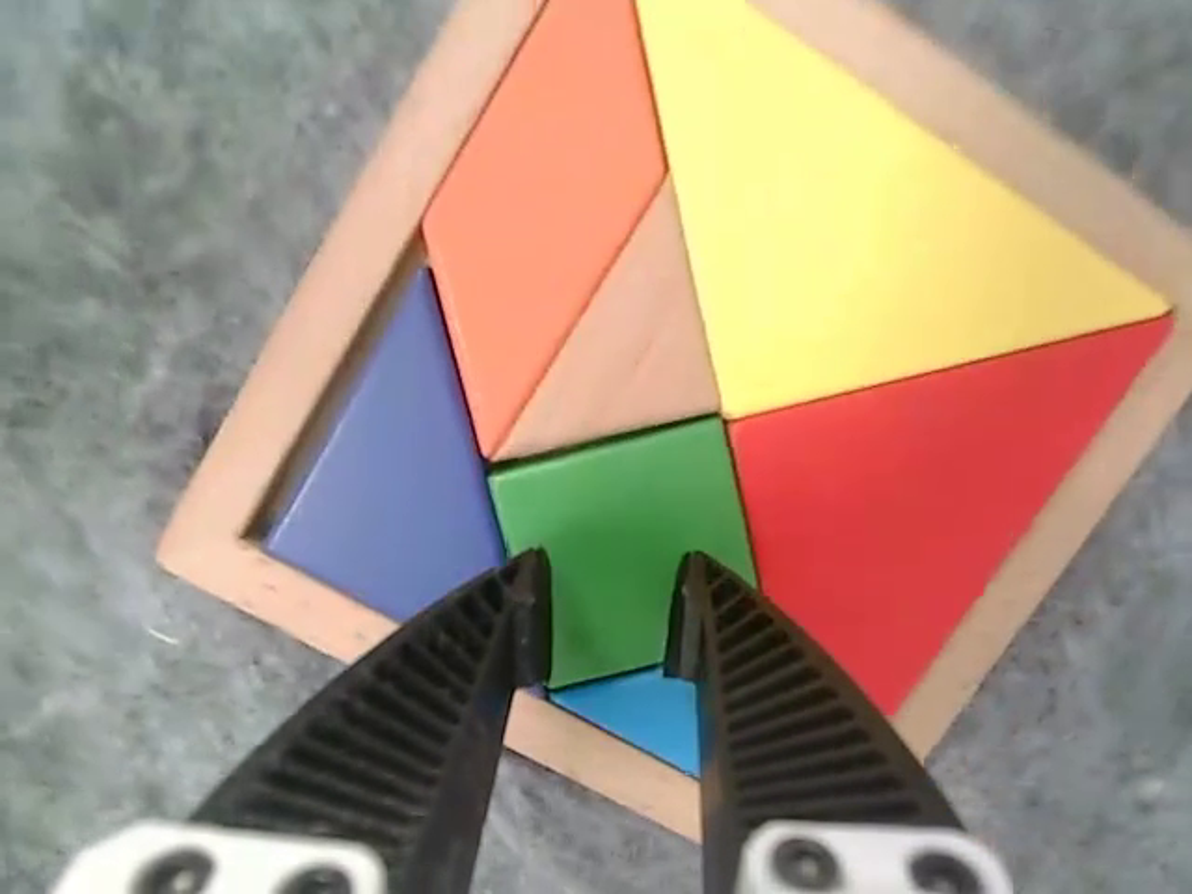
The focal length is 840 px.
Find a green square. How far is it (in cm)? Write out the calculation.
Position in the image: (615, 531)
Endpoints: (603, 442), (659, 664)
Size in the image = sqrt((659 - 603)^2 + (664 - 442)^2) = 229 px
Physical size ≈ 3.6 cm
Distance from the camera = focal length * physical size / size in the image = 840 * 3.6 / 229 = 13.2 cm
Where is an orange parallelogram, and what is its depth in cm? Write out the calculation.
Position in the image: (550, 207)
Endpoints: (453, 166), (615, 261)
Size in the image = sqrt((615 - 453)^2 + (261 - 166)^2) = 188 px
Physical size ≈ 2.6 cm
Distance from the camera = focal length * physical size / size in the image = 840 * 2.6 / 188 = 11.6 cm
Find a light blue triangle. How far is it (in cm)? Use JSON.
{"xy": [634, 712], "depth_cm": 13.4}
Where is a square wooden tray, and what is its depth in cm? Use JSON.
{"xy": [375, 231], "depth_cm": 12.1}
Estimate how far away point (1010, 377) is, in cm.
12.6
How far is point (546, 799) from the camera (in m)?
0.145
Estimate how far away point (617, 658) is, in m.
0.132
